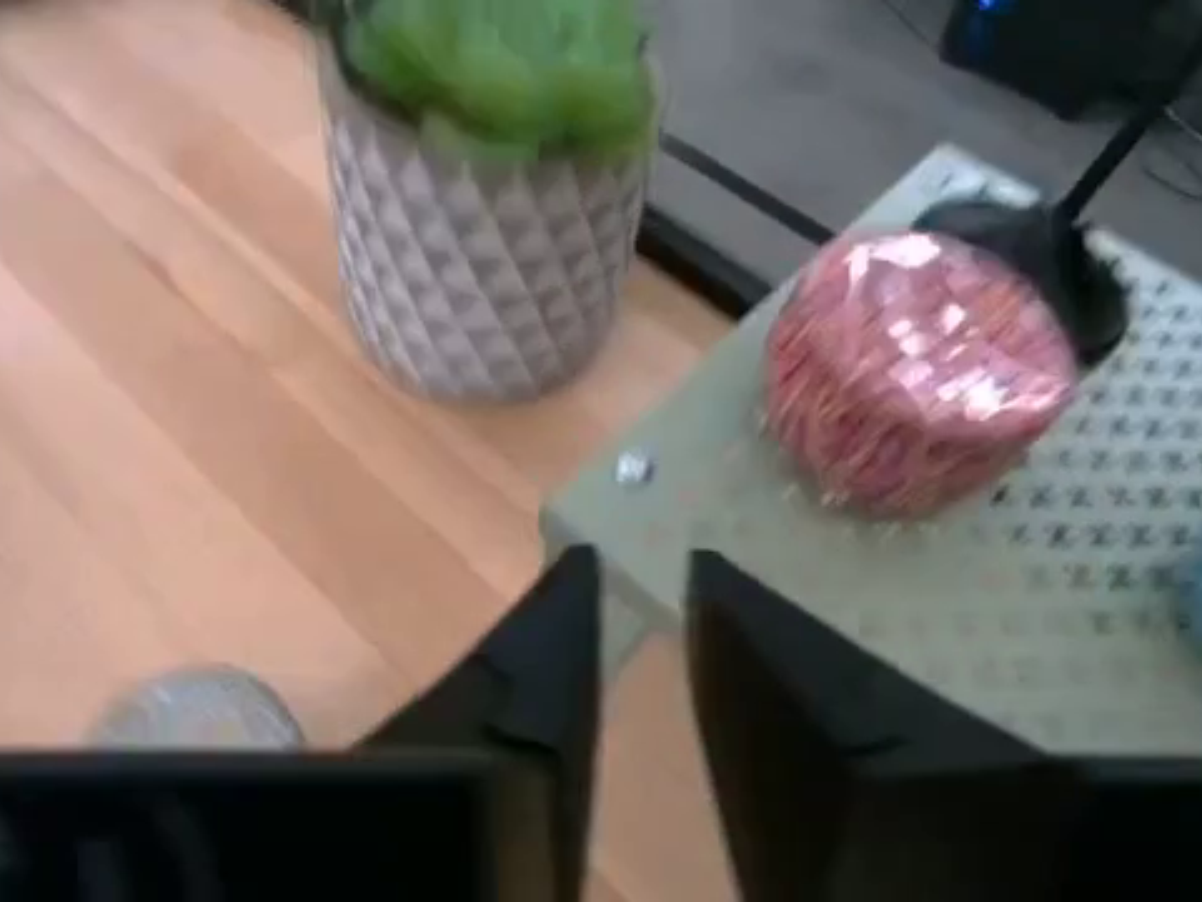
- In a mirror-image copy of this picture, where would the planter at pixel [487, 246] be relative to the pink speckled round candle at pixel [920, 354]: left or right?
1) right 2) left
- 1) right
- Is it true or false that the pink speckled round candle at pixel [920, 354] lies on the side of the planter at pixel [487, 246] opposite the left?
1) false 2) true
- 2) true
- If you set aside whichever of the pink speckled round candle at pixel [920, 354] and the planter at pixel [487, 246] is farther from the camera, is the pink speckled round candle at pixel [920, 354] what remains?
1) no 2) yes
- 2) yes
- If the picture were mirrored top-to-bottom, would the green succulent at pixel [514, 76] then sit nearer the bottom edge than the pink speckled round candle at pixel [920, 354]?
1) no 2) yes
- 2) yes
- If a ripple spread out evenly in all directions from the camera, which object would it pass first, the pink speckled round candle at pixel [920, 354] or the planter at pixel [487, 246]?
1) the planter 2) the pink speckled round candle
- 2) the pink speckled round candle
